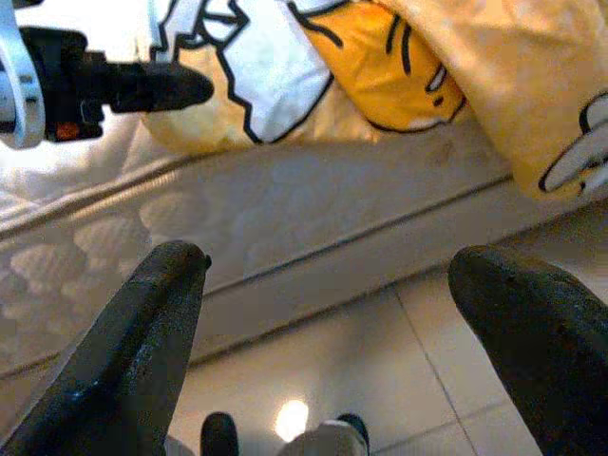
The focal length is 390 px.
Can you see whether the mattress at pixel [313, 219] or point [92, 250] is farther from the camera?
The mattress at pixel [313, 219]
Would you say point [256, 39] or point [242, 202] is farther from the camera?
Point [242, 202]
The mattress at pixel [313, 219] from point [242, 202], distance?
101 mm
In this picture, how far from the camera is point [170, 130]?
303 mm
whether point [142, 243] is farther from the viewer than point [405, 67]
Yep
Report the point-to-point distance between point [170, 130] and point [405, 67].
192 mm
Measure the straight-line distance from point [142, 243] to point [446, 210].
400 mm
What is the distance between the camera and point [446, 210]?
546 mm
